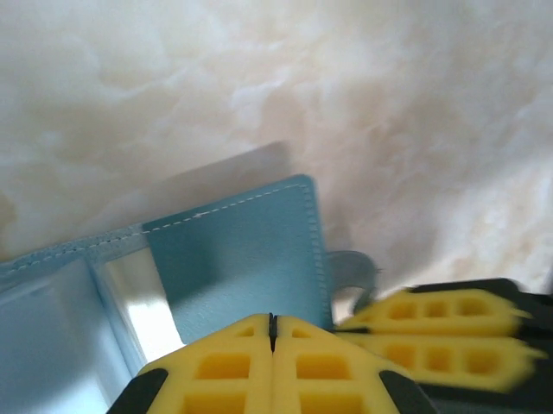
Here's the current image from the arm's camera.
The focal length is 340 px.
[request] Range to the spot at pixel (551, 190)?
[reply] 264 mm
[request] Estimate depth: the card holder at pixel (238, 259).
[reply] 118 mm
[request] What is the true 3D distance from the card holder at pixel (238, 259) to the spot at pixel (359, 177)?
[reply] 69 mm
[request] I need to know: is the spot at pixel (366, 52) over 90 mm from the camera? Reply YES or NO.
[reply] YES
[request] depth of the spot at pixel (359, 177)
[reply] 152 mm
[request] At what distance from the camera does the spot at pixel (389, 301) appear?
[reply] 135 mm
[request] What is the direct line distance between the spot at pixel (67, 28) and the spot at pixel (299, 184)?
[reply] 83 mm
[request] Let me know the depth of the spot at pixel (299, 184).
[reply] 125 mm
